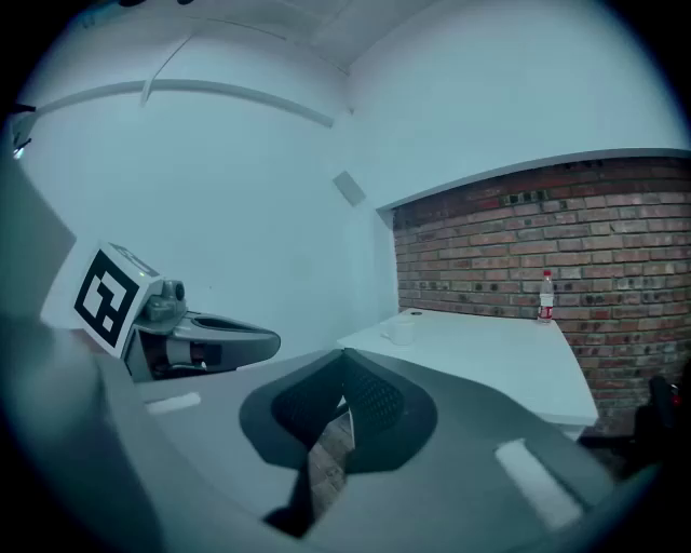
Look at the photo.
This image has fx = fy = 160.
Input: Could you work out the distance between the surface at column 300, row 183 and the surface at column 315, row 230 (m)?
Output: About 0.292 m.
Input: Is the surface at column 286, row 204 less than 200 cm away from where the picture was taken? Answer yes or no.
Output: Yes.
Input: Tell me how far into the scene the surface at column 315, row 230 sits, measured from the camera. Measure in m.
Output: About 0.894 m.
